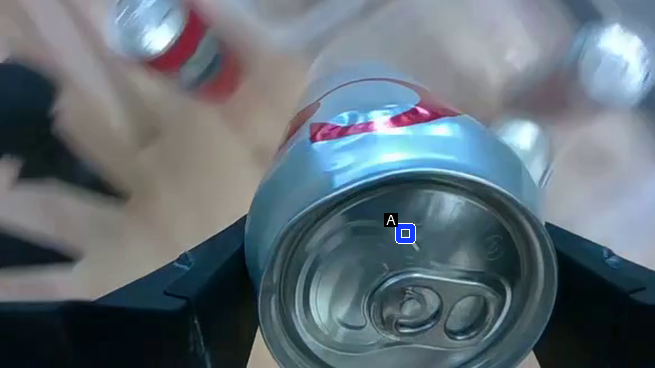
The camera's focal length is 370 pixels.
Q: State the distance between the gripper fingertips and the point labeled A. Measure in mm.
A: 36 millimeters
